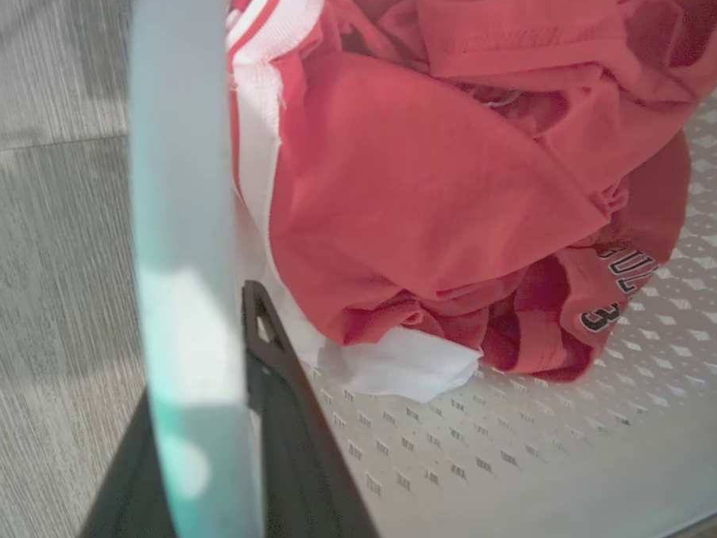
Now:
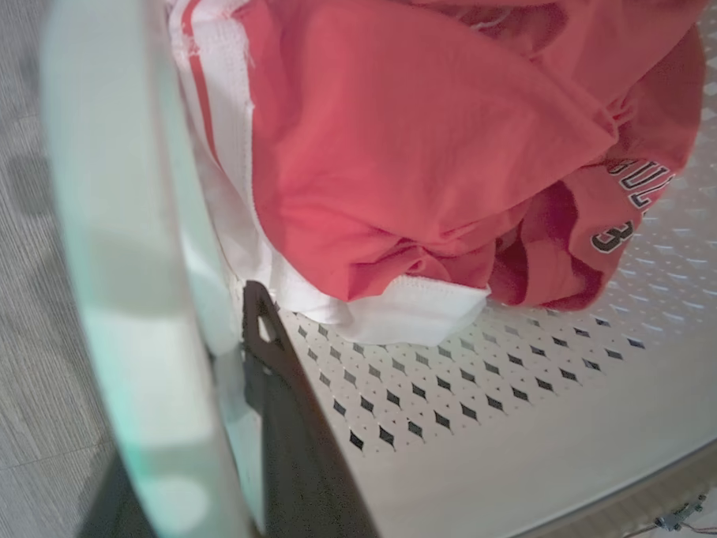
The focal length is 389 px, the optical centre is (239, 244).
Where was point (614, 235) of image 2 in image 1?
moved
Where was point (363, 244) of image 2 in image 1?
moved
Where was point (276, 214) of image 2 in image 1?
moved
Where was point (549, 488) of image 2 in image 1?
out of view
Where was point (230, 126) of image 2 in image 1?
moved
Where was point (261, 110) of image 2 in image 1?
moved
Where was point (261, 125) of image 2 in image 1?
moved
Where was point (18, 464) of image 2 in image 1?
out of view
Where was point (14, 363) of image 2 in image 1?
out of view
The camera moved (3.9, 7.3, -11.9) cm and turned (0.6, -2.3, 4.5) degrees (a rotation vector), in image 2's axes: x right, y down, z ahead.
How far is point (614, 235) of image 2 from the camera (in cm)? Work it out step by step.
Match in image 1: it moved, so can't triangulate
Depth by eye ≈ 19.2 cm
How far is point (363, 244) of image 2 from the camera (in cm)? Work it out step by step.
Match in image 1: it moved, so can't triangulate
Depth by eye ≈ 16.2 cm
